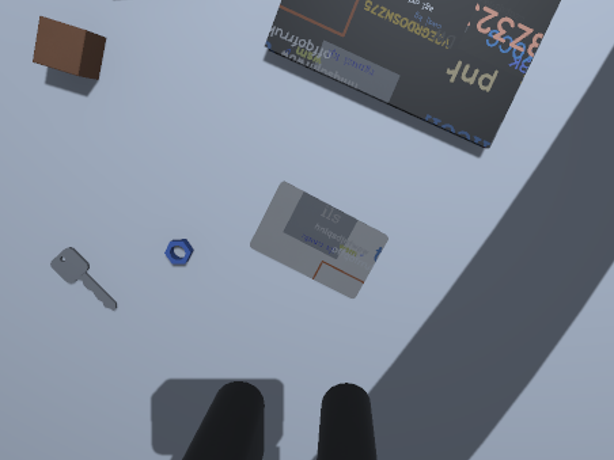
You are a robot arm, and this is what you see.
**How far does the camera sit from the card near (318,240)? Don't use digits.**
thirty-seven centimetres

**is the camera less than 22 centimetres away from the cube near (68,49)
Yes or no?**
no

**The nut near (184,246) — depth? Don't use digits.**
thirty-seven centimetres

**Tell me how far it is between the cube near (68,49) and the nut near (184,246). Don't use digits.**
fourteen centimetres

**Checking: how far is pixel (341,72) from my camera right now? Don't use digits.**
thirty-three centimetres

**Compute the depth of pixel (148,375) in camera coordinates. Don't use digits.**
forty centimetres

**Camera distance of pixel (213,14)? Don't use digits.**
thirty-four centimetres

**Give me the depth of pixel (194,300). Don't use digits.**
thirty-eight centimetres

